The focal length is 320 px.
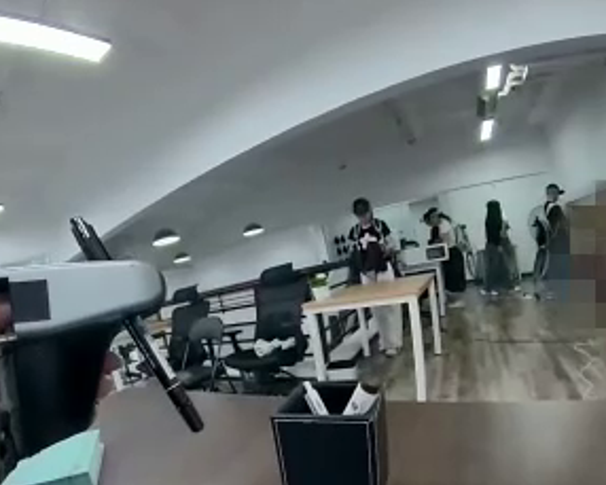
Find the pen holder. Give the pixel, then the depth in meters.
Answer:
(329, 458), 0.223 meters

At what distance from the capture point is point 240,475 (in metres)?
0.321

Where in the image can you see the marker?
[174, 392]

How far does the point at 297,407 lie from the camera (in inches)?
11.57

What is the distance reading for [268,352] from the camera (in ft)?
6.938

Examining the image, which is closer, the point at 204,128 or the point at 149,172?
the point at 204,128

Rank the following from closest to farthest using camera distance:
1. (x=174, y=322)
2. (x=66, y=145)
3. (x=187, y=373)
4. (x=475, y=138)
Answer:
(x=187, y=373)
(x=174, y=322)
(x=66, y=145)
(x=475, y=138)

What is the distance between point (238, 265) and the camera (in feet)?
19.916

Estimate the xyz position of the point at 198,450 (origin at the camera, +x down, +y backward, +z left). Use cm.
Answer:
(30.7, -39.2, 14.4)

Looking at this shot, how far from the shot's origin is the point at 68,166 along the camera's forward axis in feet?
13.588

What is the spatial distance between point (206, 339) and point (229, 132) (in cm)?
186.3

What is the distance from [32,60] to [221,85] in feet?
6.010

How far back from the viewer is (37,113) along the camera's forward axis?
2993mm

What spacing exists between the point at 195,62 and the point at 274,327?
266.0cm

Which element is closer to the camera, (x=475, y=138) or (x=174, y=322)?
(x=174, y=322)

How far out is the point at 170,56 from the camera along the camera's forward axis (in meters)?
3.164

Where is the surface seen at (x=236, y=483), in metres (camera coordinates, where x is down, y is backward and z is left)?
(0.282, -0.303, 0.064)

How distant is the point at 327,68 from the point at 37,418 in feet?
9.312

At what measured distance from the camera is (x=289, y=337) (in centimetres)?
226.7
